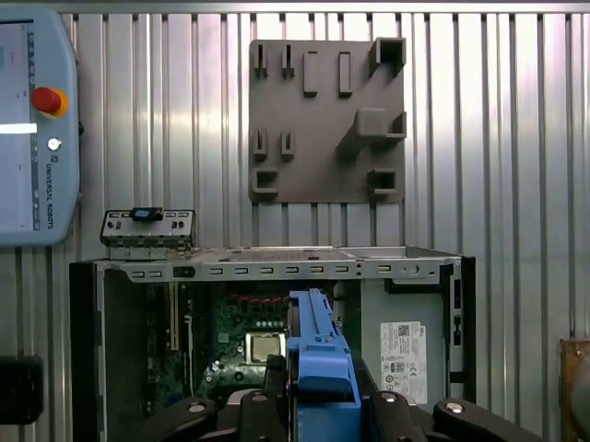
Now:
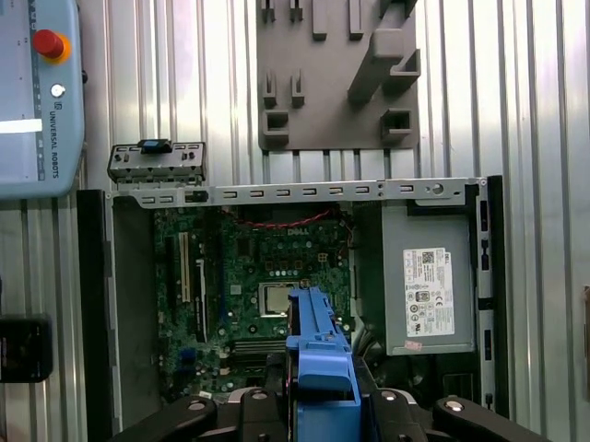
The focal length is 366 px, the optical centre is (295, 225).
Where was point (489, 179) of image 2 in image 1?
[462, 259]
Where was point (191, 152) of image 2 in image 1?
[180, 221]
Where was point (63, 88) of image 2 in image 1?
[59, 142]
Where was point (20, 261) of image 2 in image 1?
[14, 304]
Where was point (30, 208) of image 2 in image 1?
[25, 253]
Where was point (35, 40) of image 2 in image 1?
[34, 96]
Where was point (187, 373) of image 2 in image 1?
hidden
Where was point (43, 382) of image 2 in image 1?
[33, 423]
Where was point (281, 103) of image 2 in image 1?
[271, 157]
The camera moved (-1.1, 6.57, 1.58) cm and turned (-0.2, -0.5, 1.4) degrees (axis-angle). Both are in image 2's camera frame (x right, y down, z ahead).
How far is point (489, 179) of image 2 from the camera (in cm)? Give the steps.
Same point in image 1: (462, 259)
Lens distortion: small
Corrected for the turn = (462, 259) rotated by (0.2, 0.5, -1.4) degrees = (467, 254)
Disparity in y = 254 − 179 = 75 px
Pixels from centre = 254 − 225 = 29 px
Depth = (focal length × move down − pixels from centre × move ahead) / disparity = (366 × 6.57 − 29 × 1.58) / 75 = (2404.62 − 45.82) / 75 = 2358.8 / 75 = 31.5 cm
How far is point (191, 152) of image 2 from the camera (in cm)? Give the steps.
Same point in image 1: (180, 221)
Lens distortion: small
Corrected for the turn = (180, 221) rotated by (0.2, 0.5, -1.4) degrees = (183, 222)
Disparity in y = 222 − 152 = 70 px
Pixels from centre = 222 − 225 = -3 px
Depth = (focal length × move down − pixels from centre × move ahead) / disparity = (366 × 6.57 − (-3) × 1.58) / 70 = (2404.62 − (-4.74)) / 70 = 2409.36 / 70 = 34.4 cm
